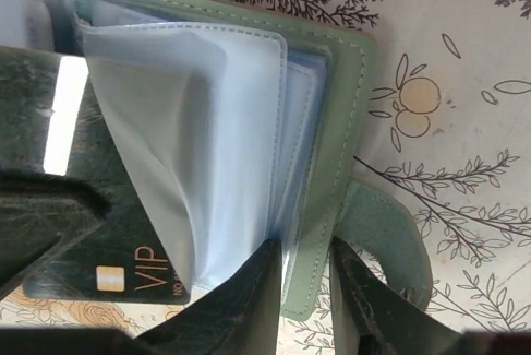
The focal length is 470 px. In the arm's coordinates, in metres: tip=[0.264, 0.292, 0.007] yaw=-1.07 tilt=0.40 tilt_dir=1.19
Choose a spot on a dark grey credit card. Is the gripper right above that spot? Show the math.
Dark grey credit card: at (119, 224)
Going straight down, the gripper lands at: (305, 247)
Gap right in the image ≈ -0.059 m
Gap up in the image ≈ 0.006 m
Image right, in the arm's axes = (cos(yaw), sin(yaw)) = (cos(-1.07), sin(-1.07)) = (0.480, -0.877)
Image up, in the arm's axes = (-sin(yaw), cos(yaw)) = (0.877, 0.480)
Move = gap right * image right + gap up * image up = -0.059 * (0.480, -0.877) + 0.006 * (0.877, 0.480) = (-0.023, 0.055) m
Target = tip + move = (0.264, 0.292) + (-0.023, 0.055) = (0.241, 0.347) m
Length of the move = sqrt((-0.023)^2 + 0.055^2) = 0.060 m
Lined up (within 0.02 m)? 0.060 >= 0.02, so no
